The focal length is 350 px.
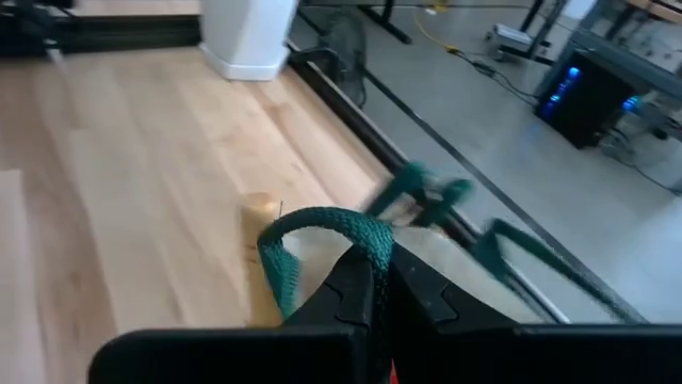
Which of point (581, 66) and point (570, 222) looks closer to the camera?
point (570, 222)

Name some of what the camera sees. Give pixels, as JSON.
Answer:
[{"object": "green loop handle", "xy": [319, 221]}]

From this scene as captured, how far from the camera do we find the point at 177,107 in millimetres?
446

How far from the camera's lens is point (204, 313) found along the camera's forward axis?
11.00 inches

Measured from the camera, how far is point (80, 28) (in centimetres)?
48.6

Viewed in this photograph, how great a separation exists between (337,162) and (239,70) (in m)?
0.21

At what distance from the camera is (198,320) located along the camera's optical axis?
27.5cm

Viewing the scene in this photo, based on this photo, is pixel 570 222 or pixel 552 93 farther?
pixel 552 93

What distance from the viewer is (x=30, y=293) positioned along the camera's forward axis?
0.26 meters

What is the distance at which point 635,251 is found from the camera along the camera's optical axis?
70.60 inches

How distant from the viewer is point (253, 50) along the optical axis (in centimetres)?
48.9

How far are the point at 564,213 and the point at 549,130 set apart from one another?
2.911 feet

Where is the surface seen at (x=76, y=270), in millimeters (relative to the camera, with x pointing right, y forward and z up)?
(-223, 280, -65)

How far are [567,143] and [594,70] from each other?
49.1 centimetres

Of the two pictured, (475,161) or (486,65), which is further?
(486,65)

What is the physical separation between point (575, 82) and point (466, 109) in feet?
2.48

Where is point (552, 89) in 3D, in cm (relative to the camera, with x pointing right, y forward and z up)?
(149.5, 249.2, 74.9)

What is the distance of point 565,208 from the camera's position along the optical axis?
1.91 metres
